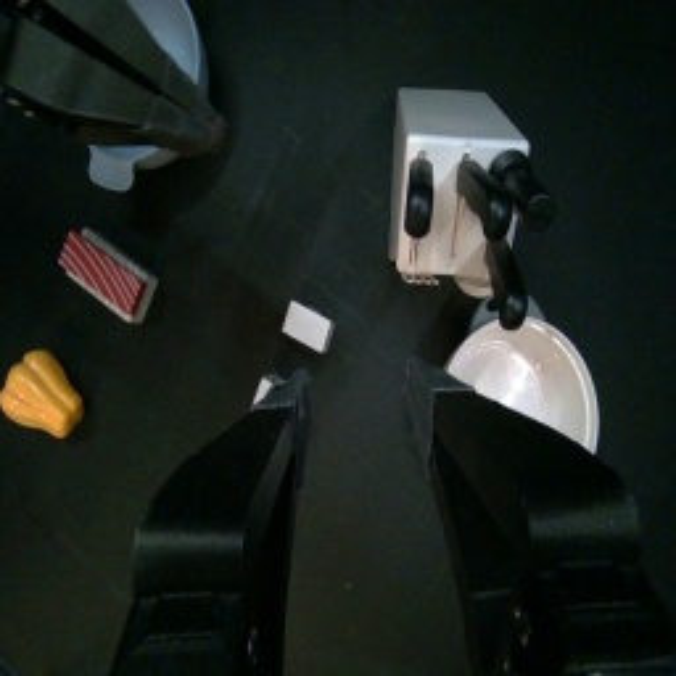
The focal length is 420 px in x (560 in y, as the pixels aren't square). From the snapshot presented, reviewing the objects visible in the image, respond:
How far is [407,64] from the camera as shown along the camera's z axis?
0.359m

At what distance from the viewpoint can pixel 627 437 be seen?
336 millimetres

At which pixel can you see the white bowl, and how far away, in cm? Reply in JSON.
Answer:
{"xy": [526, 371], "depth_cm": 33.9}

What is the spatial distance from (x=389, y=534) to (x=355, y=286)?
0.162m

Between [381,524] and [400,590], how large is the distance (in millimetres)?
44

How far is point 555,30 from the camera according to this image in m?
0.348

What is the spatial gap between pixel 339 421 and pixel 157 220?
0.216m

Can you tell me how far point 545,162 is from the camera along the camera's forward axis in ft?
1.139

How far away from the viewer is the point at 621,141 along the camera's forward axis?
34.2 cm

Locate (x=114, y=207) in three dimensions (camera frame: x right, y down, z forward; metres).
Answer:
(-0.207, -0.092, 0.383)

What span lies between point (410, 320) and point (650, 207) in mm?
209

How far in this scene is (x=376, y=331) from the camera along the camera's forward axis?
357mm

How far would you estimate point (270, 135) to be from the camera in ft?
1.205

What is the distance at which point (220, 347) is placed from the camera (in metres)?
0.370

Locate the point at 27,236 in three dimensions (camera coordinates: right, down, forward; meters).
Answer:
(-0.296, -0.074, 0.392)
